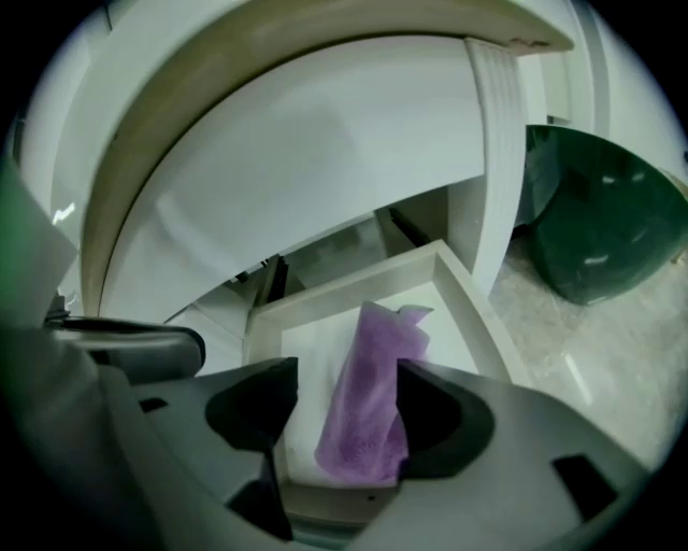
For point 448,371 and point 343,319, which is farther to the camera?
point 343,319

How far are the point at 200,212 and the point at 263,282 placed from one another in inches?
8.68

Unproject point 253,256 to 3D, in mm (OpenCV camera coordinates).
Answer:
(-63, -14, 101)

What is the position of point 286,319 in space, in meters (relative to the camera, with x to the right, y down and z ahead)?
(-0.080, 0.056, 0.206)

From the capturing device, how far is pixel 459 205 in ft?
0.406

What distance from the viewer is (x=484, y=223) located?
0.106 m

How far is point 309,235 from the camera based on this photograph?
0.322 feet

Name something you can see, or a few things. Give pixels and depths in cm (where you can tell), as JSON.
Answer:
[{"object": "purple cloth", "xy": [371, 399]}, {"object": "open white drawer", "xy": [355, 283], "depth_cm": 17.4}]

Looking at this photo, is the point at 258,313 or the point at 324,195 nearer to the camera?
the point at 324,195

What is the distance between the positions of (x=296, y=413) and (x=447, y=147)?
28.4 cm

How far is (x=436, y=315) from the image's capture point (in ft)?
0.565

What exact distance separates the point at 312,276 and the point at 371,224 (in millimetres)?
259

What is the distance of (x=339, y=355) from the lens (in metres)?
0.186

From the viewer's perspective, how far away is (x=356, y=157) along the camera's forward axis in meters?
0.072

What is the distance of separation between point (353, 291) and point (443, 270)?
100 mm

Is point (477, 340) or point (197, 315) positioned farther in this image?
point (197, 315)

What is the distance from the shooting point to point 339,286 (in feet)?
0.572

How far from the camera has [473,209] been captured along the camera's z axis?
0.109 meters
